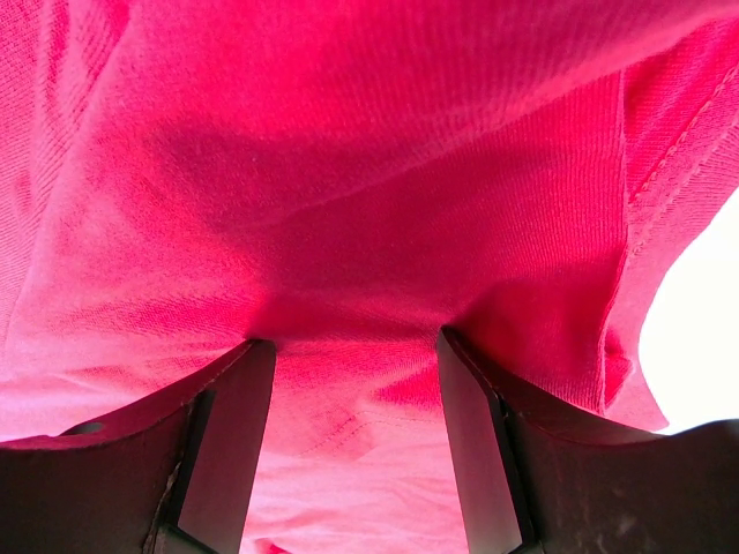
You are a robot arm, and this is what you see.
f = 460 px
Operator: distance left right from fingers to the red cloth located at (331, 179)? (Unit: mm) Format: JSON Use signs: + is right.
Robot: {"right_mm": -3}
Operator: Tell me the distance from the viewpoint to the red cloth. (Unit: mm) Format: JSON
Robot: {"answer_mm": 97}
